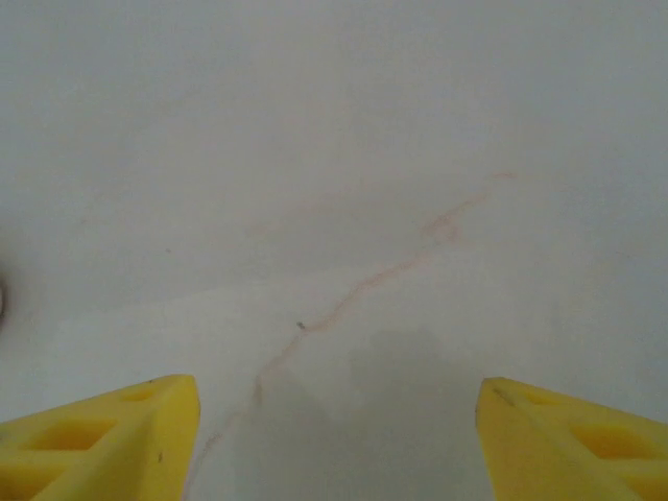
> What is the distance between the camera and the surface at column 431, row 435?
About 11.9 cm
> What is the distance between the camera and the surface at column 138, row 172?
About 15.8 cm
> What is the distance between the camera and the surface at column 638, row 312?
About 12.1 cm
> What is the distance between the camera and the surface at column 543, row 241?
About 13.0 cm
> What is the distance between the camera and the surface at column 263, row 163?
About 15.2 cm
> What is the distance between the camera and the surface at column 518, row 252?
About 13.0 cm
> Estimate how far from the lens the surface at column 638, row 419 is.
About 7.1 cm
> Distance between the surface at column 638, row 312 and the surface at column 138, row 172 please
About 17.7 cm
